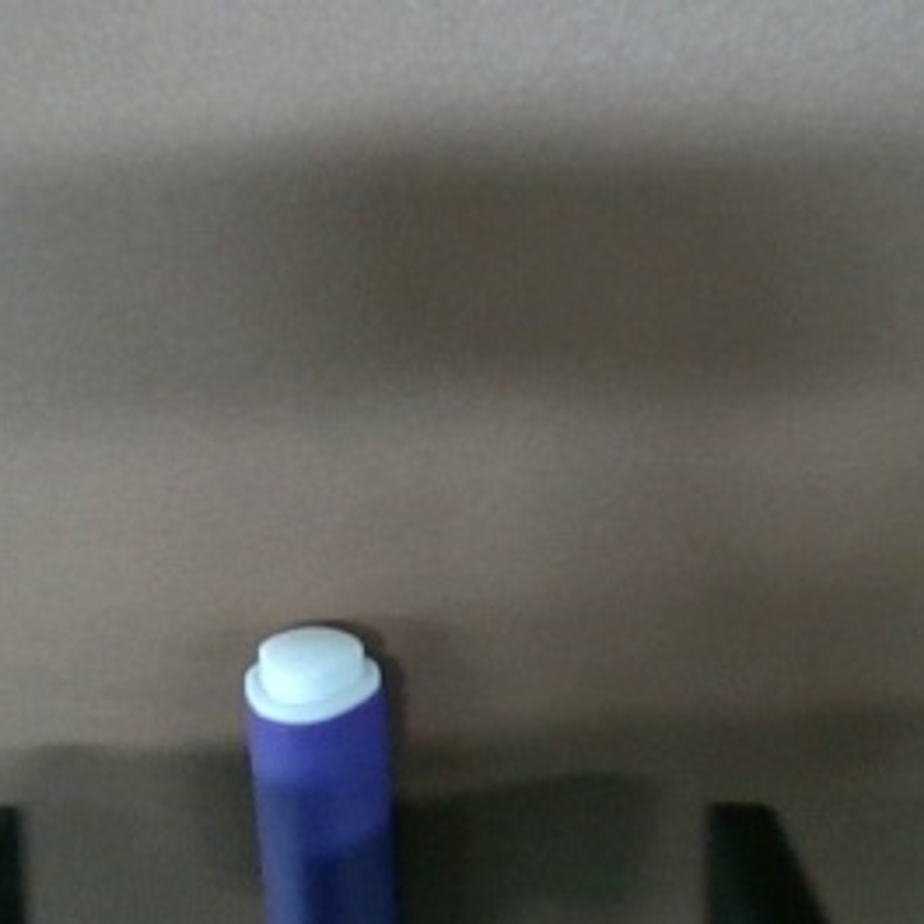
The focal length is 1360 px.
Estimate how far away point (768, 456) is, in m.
0.145
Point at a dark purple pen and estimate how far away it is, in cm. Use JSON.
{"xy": [334, 887], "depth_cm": 15.0}
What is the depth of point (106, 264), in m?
0.148
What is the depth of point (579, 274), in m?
0.143
